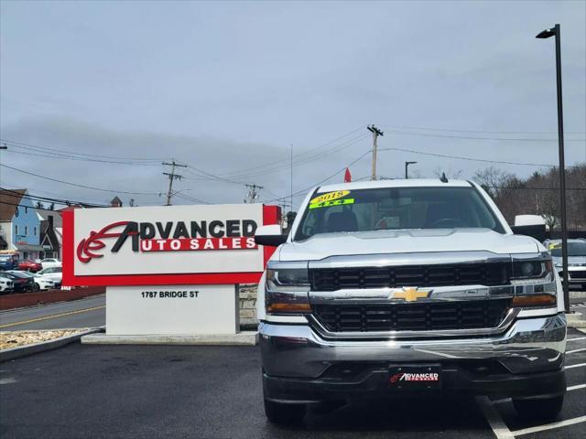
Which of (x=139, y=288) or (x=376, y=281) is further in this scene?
(x=139, y=288)

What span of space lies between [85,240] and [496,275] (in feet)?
28.2

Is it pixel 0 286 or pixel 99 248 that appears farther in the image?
pixel 0 286

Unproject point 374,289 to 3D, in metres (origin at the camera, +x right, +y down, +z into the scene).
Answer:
(0.55, 0.47, 4.56)

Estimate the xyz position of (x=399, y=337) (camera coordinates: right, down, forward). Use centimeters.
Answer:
(71, 79, 450)

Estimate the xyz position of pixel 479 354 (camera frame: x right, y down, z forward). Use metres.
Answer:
(1.23, 0.89, 4.45)

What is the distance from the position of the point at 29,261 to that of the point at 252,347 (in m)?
64.0

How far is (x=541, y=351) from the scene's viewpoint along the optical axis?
453 centimetres

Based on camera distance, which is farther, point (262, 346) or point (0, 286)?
point (0, 286)

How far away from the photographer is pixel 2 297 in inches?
1374

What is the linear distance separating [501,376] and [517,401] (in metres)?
1.03

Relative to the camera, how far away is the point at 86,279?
11.7 metres

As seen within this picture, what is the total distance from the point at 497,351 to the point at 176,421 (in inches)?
113

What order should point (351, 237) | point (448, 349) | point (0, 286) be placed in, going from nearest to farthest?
point (448, 349) → point (351, 237) → point (0, 286)

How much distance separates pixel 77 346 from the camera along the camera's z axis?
11.2 meters

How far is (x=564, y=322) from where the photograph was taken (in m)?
4.73

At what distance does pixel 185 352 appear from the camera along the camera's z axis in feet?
33.7

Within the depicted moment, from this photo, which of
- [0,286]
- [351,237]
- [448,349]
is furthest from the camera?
[0,286]

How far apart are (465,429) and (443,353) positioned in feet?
3.94

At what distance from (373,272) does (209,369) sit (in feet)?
15.5

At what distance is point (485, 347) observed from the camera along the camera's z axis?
446cm

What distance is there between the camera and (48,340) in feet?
36.7

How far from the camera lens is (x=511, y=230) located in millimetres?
5848
